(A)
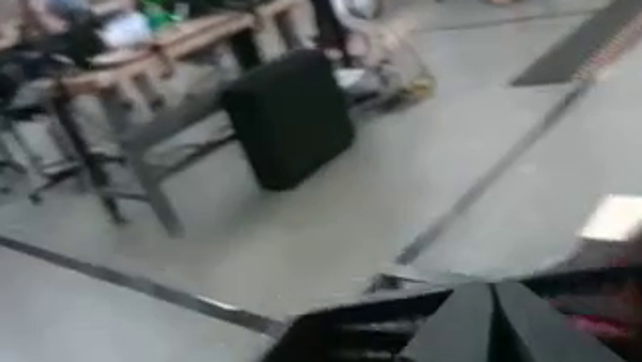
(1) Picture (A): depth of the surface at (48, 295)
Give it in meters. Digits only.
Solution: 2.95
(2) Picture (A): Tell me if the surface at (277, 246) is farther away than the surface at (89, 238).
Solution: nope
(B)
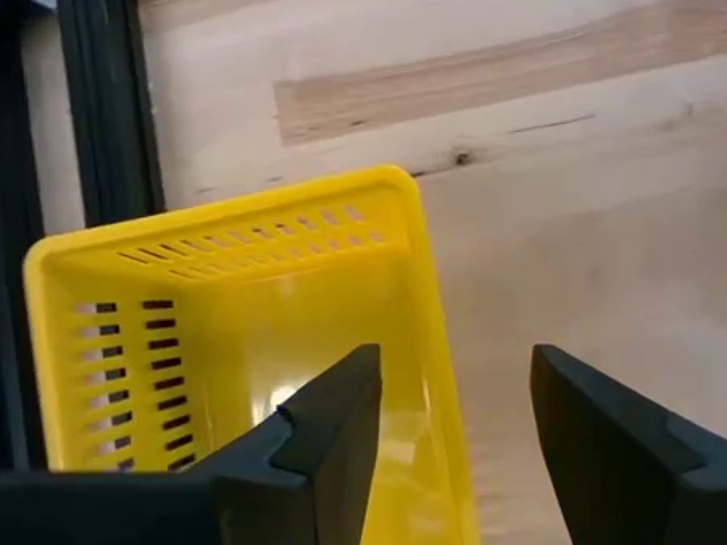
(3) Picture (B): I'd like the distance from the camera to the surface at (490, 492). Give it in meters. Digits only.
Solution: 0.17
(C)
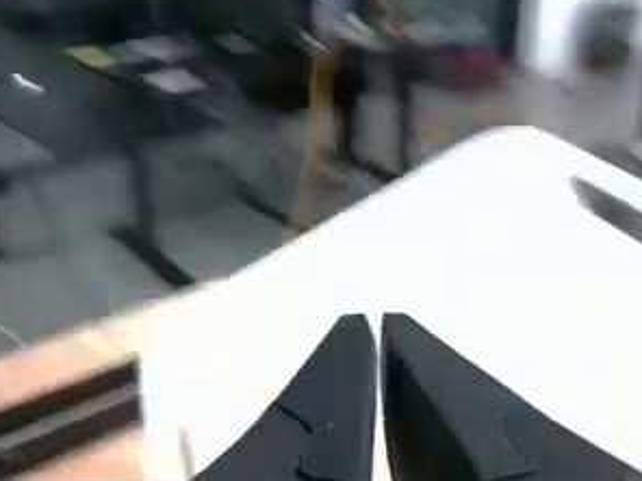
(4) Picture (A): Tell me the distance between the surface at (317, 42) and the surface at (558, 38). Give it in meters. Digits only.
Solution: 1.42
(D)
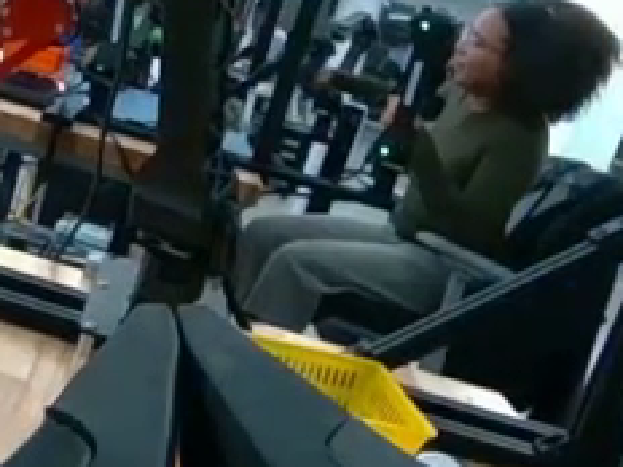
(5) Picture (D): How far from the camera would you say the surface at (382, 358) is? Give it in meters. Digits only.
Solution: 0.73
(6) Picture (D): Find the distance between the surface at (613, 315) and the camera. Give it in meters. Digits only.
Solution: 0.75
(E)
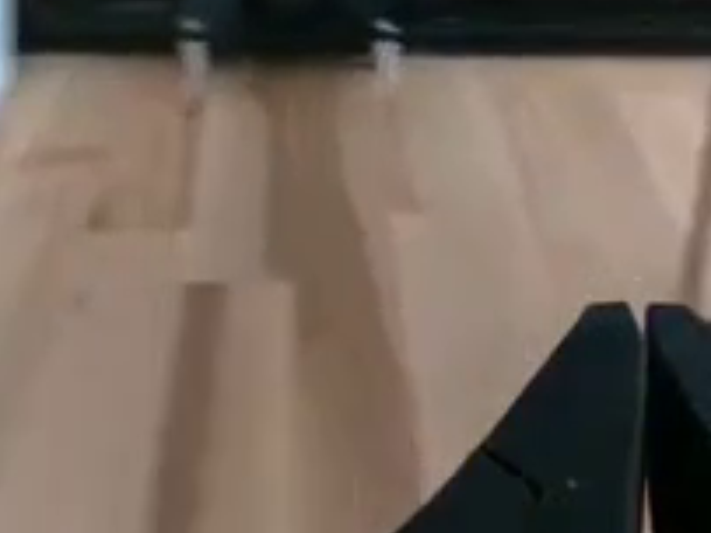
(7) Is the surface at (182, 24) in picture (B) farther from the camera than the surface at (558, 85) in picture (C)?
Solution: nope
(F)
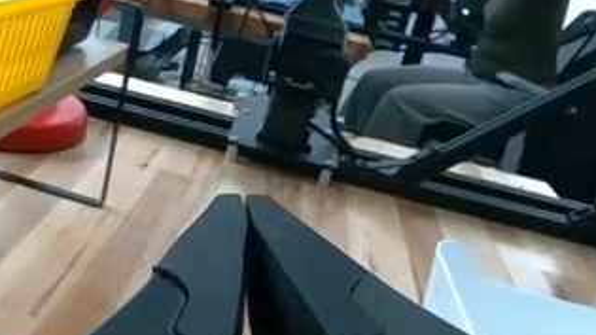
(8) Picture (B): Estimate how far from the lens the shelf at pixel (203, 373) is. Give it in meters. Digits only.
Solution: 0.20
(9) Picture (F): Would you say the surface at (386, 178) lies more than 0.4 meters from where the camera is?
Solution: yep
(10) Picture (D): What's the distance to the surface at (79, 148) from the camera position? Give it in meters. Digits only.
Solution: 1.57
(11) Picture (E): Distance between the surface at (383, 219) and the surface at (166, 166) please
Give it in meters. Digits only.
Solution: 0.11
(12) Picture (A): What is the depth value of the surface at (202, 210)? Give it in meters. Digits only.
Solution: 3.25
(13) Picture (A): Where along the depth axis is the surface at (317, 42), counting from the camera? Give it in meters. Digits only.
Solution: 3.87
